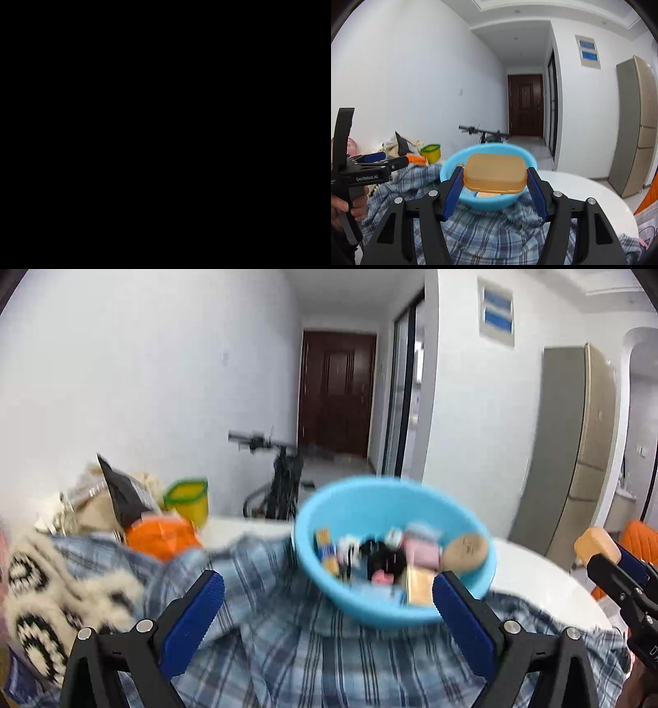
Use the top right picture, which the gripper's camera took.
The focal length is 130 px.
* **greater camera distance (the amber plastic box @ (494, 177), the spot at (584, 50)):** The spot at (584, 50)
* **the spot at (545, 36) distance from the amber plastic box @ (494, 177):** 263.3 cm
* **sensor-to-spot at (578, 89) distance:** 123.1 cm
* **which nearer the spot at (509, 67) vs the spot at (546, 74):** The spot at (546, 74)
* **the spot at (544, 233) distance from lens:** 20.5 cm
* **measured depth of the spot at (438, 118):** 115.9 cm
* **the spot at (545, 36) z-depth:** 163.5 cm
